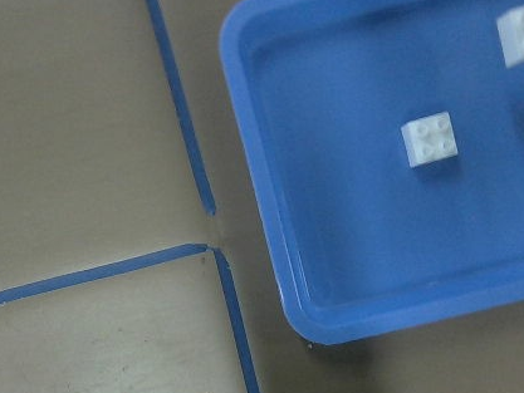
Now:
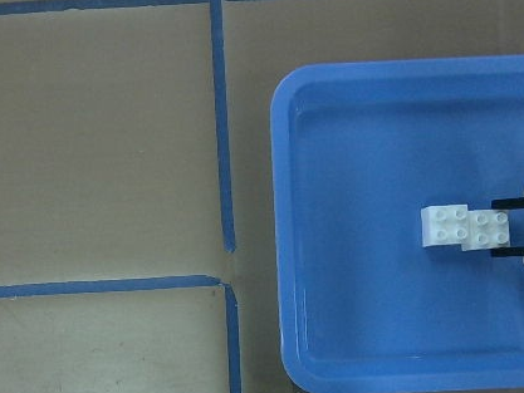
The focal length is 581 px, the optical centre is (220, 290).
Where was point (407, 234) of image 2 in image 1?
[392, 156]
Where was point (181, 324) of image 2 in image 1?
[175, 298]
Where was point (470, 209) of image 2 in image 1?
[452, 115]
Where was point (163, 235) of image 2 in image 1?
[139, 210]
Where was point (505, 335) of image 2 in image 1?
[514, 244]
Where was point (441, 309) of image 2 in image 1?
[442, 230]
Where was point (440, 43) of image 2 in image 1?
out of view
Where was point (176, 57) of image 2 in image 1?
[113, 19]
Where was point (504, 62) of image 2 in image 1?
out of view
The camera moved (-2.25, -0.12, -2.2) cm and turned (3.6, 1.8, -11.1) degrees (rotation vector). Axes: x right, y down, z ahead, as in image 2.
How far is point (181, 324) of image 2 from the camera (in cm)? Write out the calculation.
Same point in image 1: (175, 298)
Lens distortion: small
Corrected for the turn = (175, 298) rotated by (-3.6, -1.8, 11.1) degrees = (152, 324)
Shift in x = 152 - 181 = -29 px
Pixels from centre = 152 - 220 = -68 px
Depth = (focal length * move right - pixels from centre * move ahead) / shift = (581 * (-2.25) - (-68) * (-2.2)) / (-29) = (-1307.25 - 149.6) / (-29) = -1456.85 / (-29) = 50.2 cm
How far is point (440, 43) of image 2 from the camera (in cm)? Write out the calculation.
Same point in image 1: out of view, so can't triangulate
Estimated depth ~ 49.5 cm
